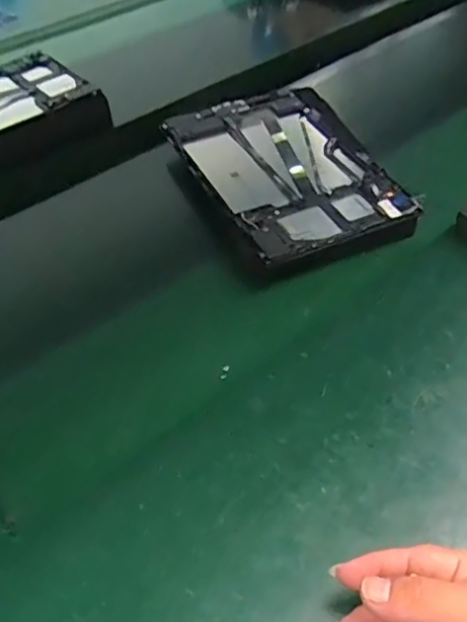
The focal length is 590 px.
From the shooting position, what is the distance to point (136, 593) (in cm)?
30.8

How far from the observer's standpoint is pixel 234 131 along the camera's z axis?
597 millimetres

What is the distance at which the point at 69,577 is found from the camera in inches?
12.46

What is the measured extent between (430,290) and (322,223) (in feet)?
0.35

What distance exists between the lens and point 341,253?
473mm

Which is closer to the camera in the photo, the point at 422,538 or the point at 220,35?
the point at 422,538

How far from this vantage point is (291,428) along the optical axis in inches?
14.63

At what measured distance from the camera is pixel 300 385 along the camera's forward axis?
15.64 inches

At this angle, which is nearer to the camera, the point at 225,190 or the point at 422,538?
the point at 422,538

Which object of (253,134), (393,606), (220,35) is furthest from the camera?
(220,35)

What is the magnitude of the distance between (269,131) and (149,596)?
45.6 centimetres

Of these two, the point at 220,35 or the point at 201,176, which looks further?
the point at 220,35

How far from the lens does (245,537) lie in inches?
12.81

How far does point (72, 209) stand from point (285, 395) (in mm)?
446

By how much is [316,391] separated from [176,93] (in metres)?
1.40

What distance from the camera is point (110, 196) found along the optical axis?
0.71m

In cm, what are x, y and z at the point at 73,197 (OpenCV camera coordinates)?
(-19.2, -13.6, 72.2)

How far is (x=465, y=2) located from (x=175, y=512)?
2.441 feet

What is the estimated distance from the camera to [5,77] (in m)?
0.70

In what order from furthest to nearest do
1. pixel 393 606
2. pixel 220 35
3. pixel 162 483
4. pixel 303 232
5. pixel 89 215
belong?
pixel 220 35 > pixel 89 215 > pixel 303 232 > pixel 162 483 > pixel 393 606

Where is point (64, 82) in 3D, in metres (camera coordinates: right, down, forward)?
(-0.192, -0.260, 0.691)

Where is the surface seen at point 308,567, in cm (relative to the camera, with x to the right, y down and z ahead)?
(4.1, 13.8, 31.2)

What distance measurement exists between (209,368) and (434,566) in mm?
211
